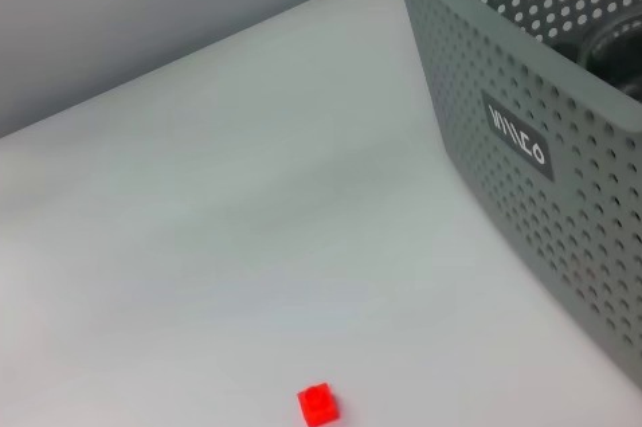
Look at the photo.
the red block at (318, 404) width (real): 1.8 cm
depth of the bin at (556, 118): 29.9 cm
